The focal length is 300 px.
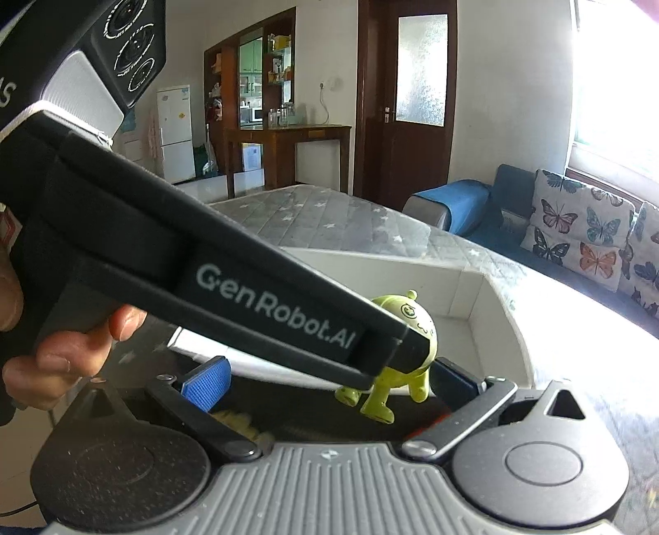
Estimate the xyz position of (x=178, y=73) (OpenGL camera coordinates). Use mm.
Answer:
(-2282, 3213, -3431)

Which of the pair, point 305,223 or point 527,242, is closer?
point 305,223

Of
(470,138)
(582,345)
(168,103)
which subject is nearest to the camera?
(582,345)

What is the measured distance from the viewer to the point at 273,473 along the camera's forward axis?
0.048 m

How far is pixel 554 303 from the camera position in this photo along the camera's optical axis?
0.381 metres

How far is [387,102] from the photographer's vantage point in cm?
225.7

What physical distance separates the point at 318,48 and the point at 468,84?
1503 millimetres

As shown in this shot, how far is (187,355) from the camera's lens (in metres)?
0.205

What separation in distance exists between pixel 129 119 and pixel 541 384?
16.394ft

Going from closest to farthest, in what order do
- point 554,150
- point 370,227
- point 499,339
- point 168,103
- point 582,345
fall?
point 499,339
point 582,345
point 370,227
point 554,150
point 168,103

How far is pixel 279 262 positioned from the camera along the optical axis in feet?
0.207

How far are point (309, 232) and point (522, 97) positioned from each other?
172.2 centimetres

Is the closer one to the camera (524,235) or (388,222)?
(388,222)

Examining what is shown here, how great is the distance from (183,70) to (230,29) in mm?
1008

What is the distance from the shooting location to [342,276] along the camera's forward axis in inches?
14.37

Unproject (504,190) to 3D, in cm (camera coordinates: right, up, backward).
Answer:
(100.7, 53.4, -148.6)

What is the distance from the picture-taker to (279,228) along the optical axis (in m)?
0.587

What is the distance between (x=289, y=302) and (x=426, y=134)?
8.009 feet

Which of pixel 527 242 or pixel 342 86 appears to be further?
pixel 342 86

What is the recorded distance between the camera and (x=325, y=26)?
6.682ft

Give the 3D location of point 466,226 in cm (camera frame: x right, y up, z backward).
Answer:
(69.1, 29.0, -140.6)

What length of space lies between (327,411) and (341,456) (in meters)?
0.183

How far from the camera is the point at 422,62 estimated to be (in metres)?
1.941
